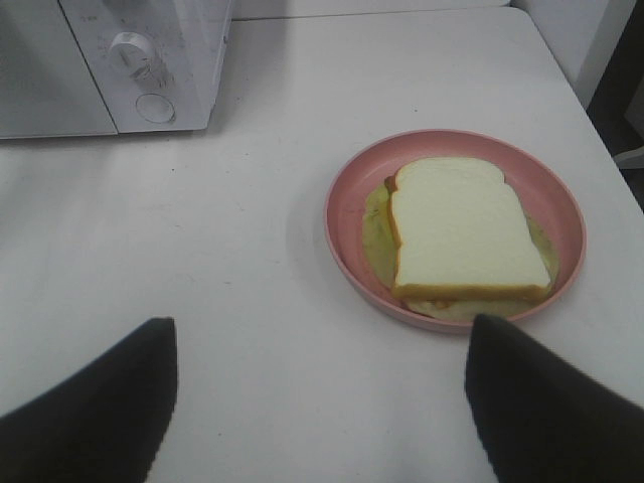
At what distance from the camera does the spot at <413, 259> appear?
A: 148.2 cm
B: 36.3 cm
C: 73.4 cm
B
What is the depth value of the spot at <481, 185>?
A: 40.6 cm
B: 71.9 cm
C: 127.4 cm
A
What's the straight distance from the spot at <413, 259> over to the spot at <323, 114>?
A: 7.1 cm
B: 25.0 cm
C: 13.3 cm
B
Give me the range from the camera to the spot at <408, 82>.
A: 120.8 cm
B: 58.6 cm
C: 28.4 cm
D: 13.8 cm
B
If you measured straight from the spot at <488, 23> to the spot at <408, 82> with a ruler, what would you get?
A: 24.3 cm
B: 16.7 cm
B
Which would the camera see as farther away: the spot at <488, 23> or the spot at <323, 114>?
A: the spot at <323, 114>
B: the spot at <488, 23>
B
